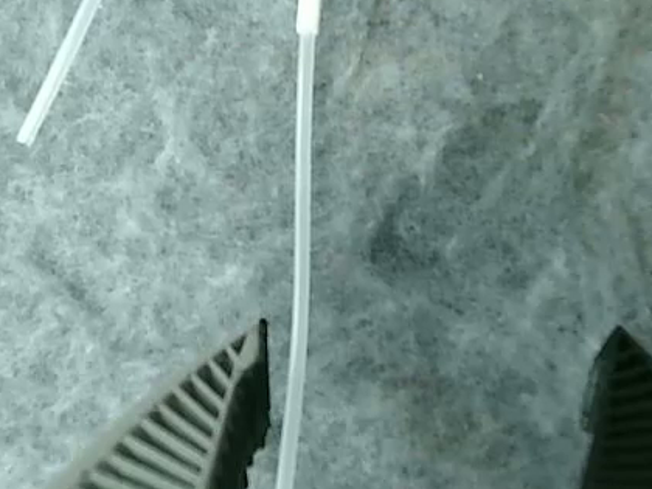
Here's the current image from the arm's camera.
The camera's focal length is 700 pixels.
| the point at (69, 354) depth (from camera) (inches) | 6 |
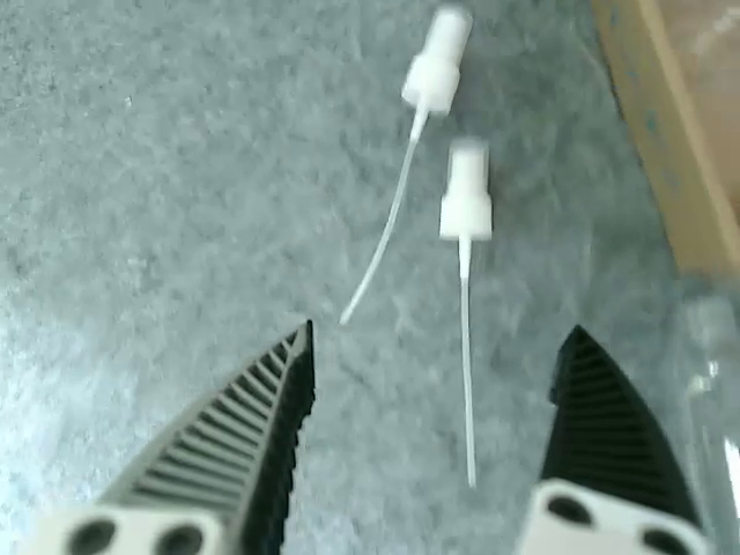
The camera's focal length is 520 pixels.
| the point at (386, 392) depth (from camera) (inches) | 10 |
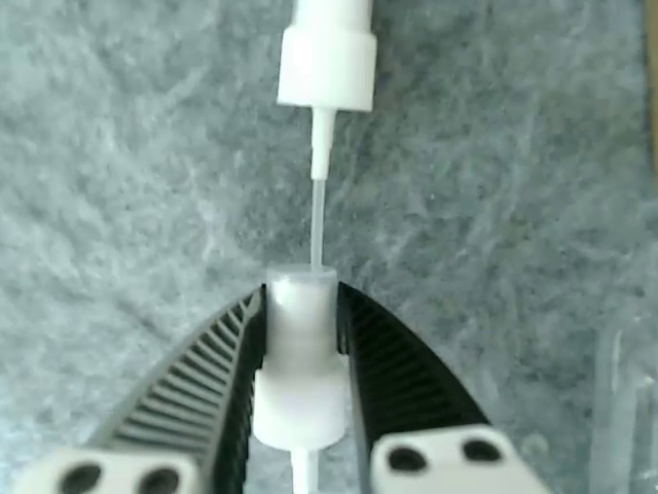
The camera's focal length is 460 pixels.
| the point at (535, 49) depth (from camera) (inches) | 4 |
